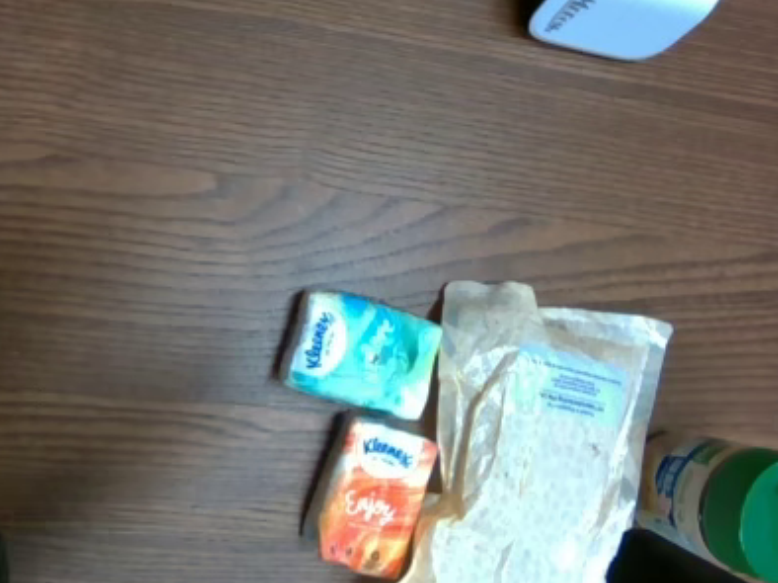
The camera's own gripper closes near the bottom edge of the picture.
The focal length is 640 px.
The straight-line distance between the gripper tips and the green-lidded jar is 12.3 in.
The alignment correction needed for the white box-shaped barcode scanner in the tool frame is 6.8 in right and 2.9 in up.
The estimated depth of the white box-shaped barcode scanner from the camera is 13.7 in.
